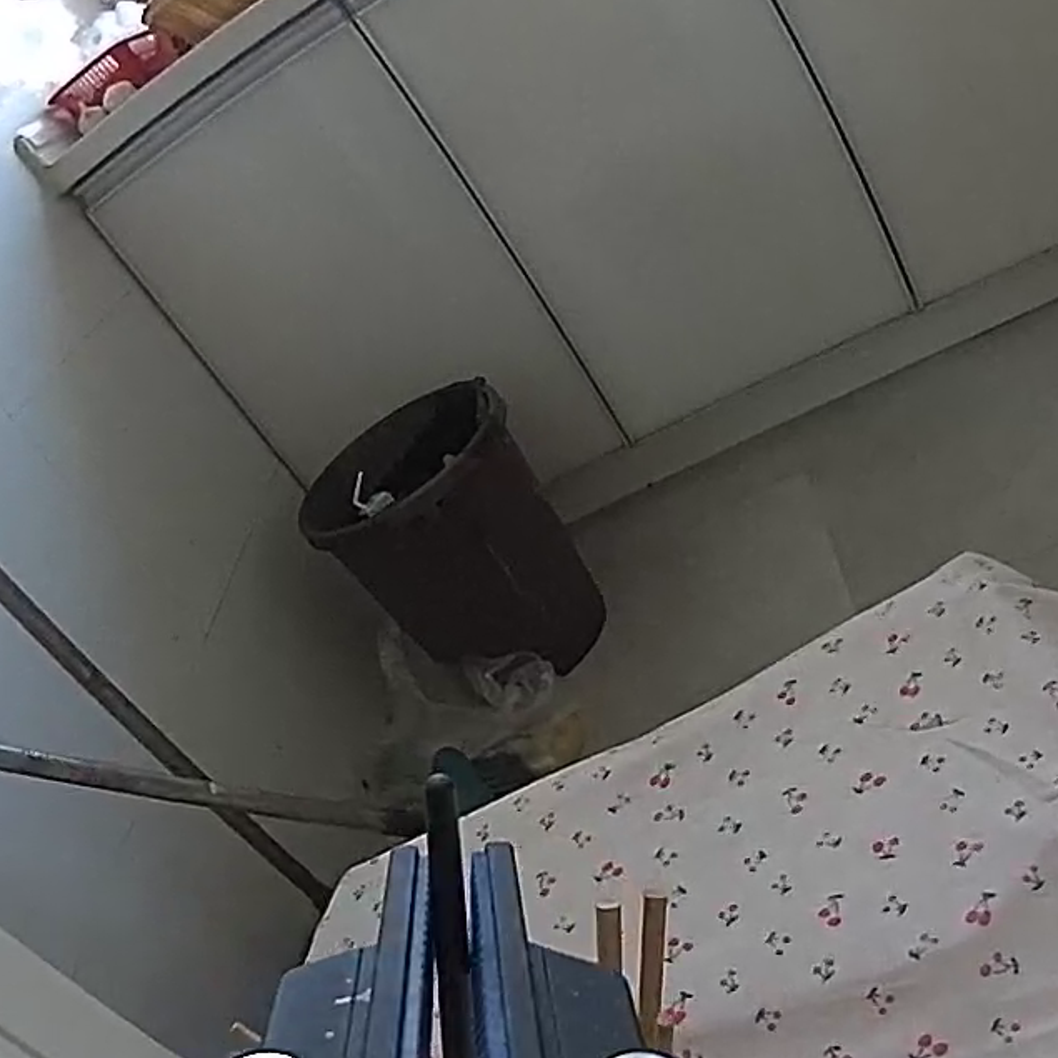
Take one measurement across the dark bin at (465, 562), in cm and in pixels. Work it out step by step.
Real size ≈ 20.8 cm
Edges: (373, 595), (549, 506)
Size in pixels = sqrt((549 - 373)^2 + (595 - 506)^2) = 197 px
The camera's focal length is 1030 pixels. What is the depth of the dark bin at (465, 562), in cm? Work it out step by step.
Depth = focal length * real size / size in pixels = 1030 * 20.8 / 197 = 108.8 cm
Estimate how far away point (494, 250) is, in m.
1.11
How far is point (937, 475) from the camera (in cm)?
102.0
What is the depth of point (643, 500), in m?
1.31
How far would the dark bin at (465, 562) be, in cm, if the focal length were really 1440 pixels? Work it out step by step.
Depth = focal length * real size / size in pixels = 1440 * 20.8 / 197 = 152.0 cm
